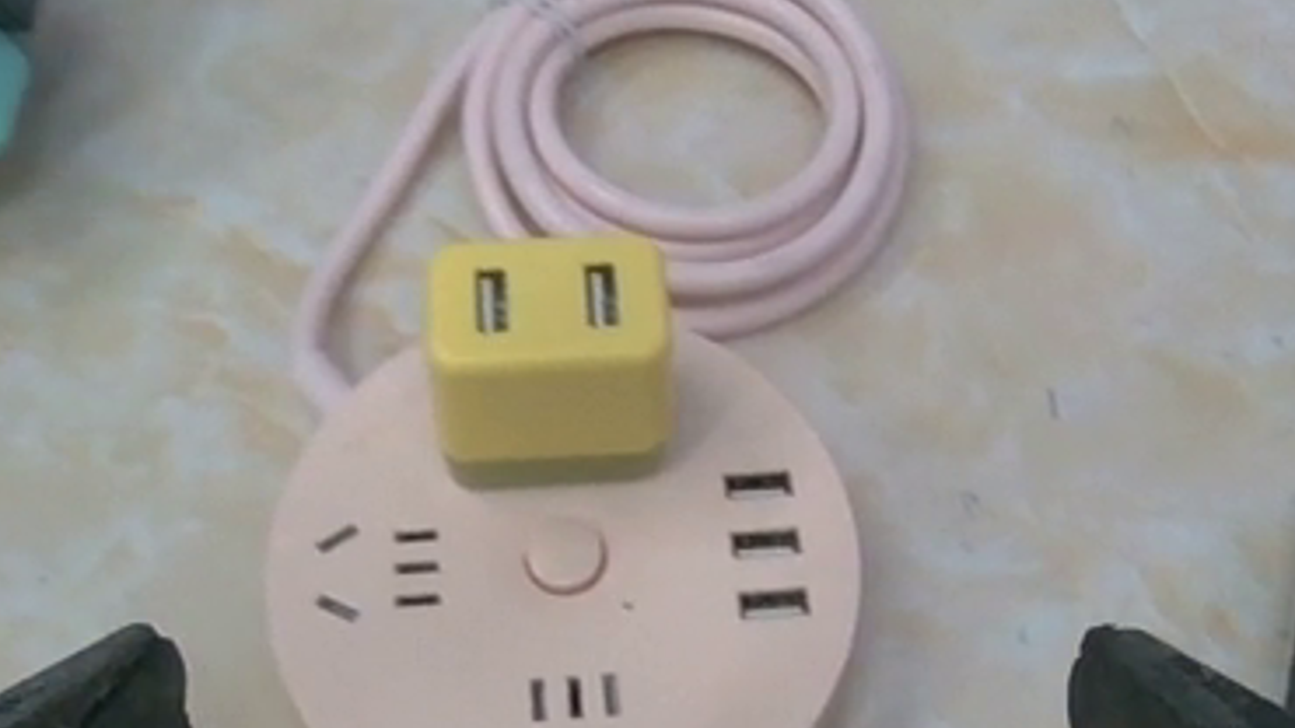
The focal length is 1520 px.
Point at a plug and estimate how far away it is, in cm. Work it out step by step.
Location: (551, 327)
Endpoints: (429, 367), (670, 354)
Span in the image = √((670 − 429)² + (367 − 354)²) = 241 px
True span ≈ 3.9 cm
Distance = focal length × true span ÷ span in the image = 1520 × 3.9 ÷ 241 = 24.6 cm
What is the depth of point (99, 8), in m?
0.368
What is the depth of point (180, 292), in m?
0.331
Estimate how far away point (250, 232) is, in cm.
33.9
